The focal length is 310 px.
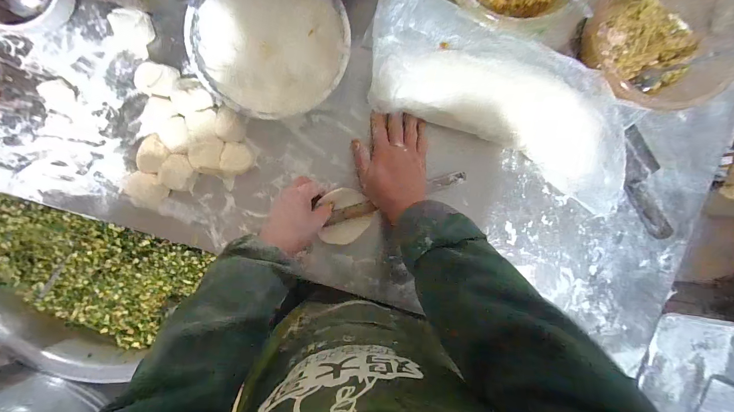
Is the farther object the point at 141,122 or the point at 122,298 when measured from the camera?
the point at 122,298

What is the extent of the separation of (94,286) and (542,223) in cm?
96.8

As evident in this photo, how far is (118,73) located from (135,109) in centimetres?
6.1

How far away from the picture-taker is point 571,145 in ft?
1.731

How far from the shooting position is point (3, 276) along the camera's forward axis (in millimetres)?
704

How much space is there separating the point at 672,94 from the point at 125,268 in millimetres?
1145

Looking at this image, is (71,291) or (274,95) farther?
(71,291)

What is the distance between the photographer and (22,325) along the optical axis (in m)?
0.726

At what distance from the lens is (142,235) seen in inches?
29.81

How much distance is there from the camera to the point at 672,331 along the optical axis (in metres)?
1.122

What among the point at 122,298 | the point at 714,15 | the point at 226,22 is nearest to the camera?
the point at 226,22

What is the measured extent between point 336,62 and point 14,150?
526mm

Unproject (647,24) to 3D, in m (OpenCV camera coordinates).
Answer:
(0.446, -0.290, 0.492)

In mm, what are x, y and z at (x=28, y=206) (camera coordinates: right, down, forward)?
(-769, 0, 702)

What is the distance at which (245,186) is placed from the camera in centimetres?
52.5

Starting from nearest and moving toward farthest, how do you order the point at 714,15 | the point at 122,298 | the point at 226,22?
the point at 226,22, the point at 714,15, the point at 122,298

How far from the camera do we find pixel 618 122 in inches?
20.77

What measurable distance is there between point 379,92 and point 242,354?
15.15 inches

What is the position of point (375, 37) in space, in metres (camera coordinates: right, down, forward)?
(0.013, -0.256, 0.469)

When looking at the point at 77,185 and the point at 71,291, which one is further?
the point at 71,291

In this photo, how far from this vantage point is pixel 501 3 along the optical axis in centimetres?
51.2

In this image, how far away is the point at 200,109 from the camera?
1.581 ft

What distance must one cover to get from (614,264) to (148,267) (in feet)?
3.271
